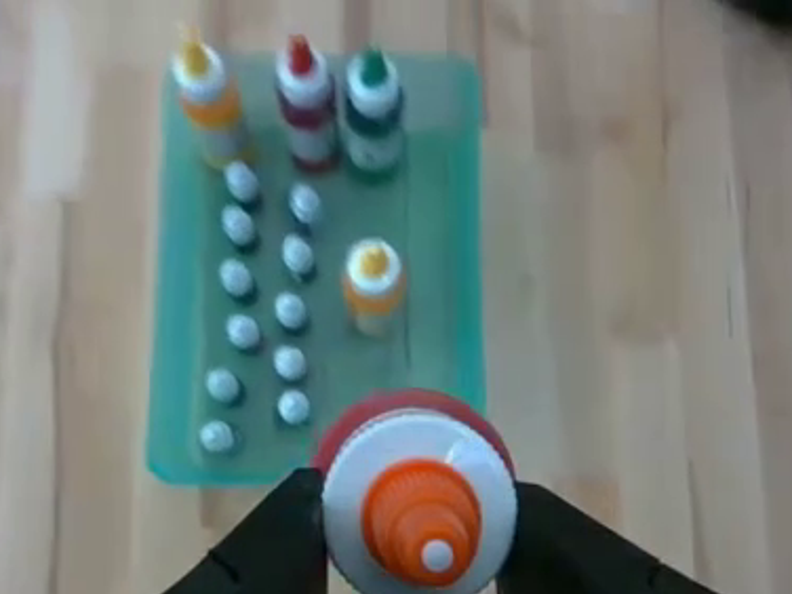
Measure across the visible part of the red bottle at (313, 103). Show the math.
Actual size ≈ 3.1 cm
Edge pixels: (281, 105), (336, 103)
Apparent size = √((336 - 281)² + (105 - 103)²) = 55 px
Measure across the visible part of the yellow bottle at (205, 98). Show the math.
Actual size ≈ 3.1 cm
Edge pixels: (184, 107), (235, 86)
Apparent size = √((235 - 184)² + (107 - 86)²) = 55 px
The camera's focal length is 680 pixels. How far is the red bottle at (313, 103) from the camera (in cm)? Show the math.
Depth = focal length × actual size / apparent size = 680 × 3.1 / 55 = 38.3 cm
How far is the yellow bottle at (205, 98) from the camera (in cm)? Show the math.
Depth = focal length × actual size / apparent size = 680 × 3.1 / 55 = 38.3 cm
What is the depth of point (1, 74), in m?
0.475
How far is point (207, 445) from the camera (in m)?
0.393
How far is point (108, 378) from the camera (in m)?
0.443
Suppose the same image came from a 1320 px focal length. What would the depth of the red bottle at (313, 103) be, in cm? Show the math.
Depth = focal length × actual size / apparent size = 1320 × 3.1 / 55 = 74.4 cm
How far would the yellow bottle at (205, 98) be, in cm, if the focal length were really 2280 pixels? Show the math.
Depth = focal length × actual size / apparent size = 2280 × 3.1 / 55 = 128.5 cm
